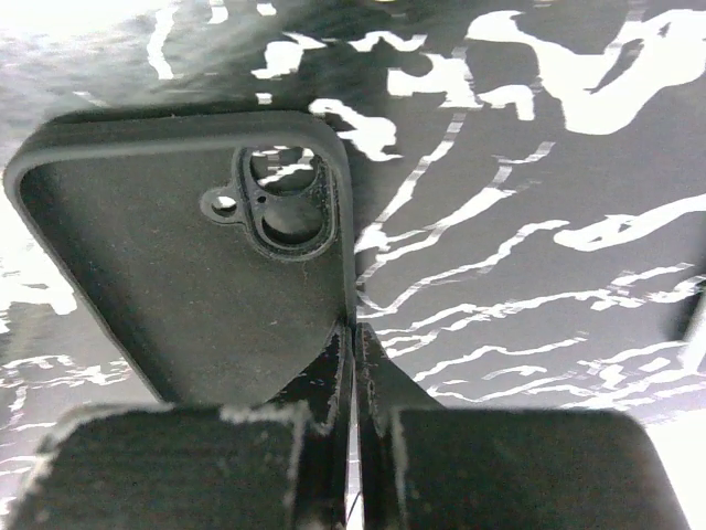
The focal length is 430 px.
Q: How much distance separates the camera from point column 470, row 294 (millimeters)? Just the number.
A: 153
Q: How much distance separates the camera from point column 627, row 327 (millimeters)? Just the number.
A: 182
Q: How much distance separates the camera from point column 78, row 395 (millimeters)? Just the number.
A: 176
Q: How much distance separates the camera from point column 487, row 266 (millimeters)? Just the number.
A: 144
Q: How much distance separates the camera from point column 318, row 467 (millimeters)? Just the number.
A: 50
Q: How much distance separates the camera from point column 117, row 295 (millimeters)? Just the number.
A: 132
